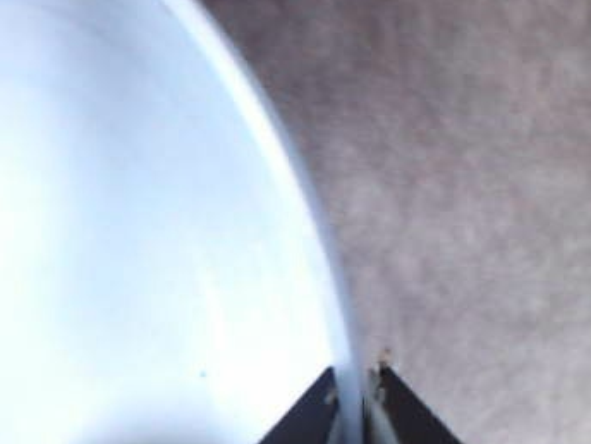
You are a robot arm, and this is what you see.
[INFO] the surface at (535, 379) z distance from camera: 23cm
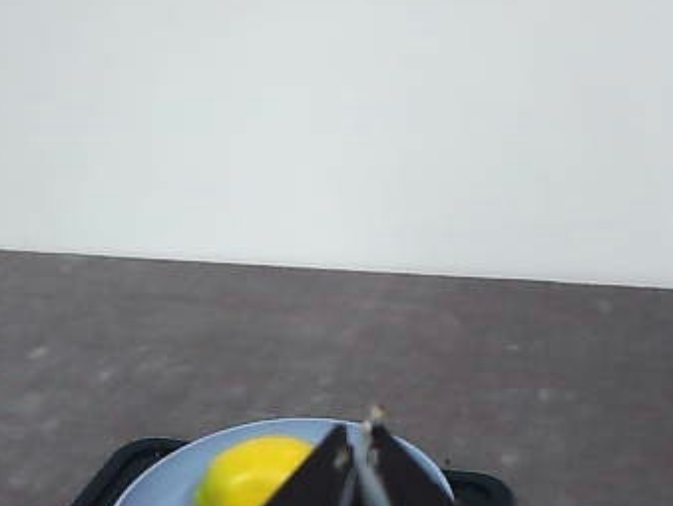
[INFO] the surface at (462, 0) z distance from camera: 74cm
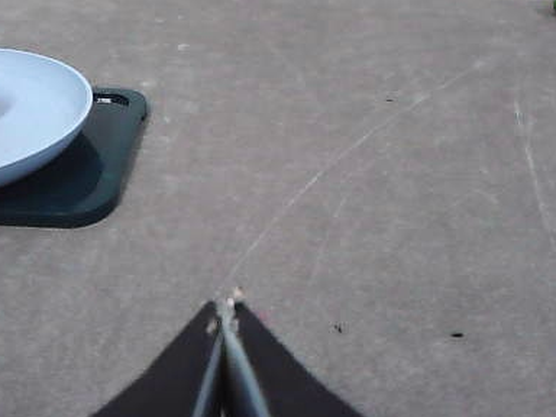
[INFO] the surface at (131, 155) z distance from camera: 41cm
